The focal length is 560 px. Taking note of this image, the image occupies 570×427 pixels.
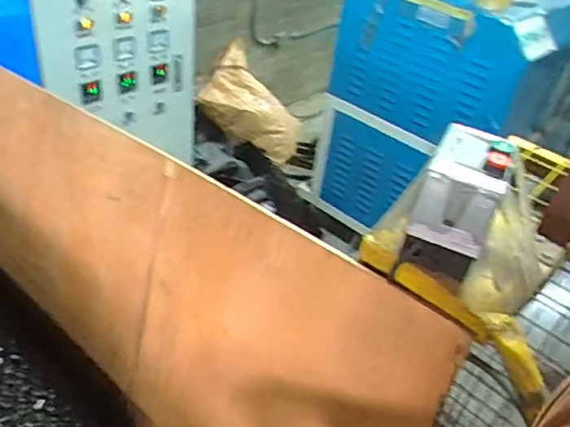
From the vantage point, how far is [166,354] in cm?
100.5

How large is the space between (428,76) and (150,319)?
1375 mm

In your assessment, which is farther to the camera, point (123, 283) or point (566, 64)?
point (566, 64)

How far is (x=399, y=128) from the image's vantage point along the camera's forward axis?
2.147 meters

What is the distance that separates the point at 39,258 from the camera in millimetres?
1131

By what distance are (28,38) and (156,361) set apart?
90.7 centimetres

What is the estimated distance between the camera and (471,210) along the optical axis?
61.4 cm

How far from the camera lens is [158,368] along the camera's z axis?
3.367ft

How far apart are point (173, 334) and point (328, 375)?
330 mm

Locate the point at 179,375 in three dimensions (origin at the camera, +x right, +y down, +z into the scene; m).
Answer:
(-0.190, 0.292, 1.003)

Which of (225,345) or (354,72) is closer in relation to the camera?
(225,345)

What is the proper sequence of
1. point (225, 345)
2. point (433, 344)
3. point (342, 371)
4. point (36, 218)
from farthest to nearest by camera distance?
point (36, 218), point (225, 345), point (342, 371), point (433, 344)

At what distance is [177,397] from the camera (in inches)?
40.20

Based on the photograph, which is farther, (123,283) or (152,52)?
(152,52)

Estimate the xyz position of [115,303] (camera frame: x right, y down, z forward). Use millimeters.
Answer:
(-315, 167, 1032)

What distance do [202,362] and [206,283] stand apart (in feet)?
0.513

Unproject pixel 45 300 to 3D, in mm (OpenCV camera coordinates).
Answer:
(-493, 178, 1142)

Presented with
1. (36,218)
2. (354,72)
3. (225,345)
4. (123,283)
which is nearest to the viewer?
(225,345)

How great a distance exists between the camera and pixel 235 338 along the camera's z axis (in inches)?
34.84

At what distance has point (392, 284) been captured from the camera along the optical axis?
675 mm

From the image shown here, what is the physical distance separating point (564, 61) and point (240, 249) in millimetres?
1896

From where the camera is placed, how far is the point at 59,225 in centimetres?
106.6

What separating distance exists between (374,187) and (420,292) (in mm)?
1772
